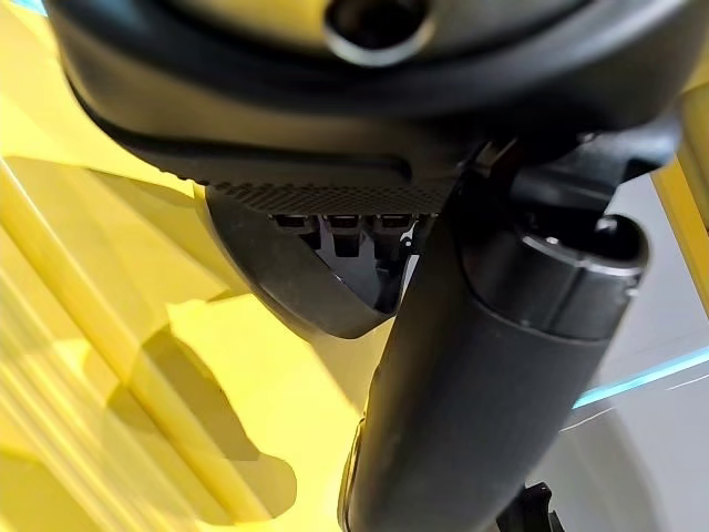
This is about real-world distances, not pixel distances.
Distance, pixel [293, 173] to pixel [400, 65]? 27mm
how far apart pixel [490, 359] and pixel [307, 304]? 149mm
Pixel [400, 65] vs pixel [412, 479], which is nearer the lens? Pixel [400, 65]
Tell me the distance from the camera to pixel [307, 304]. 200mm
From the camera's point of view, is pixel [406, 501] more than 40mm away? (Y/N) Y
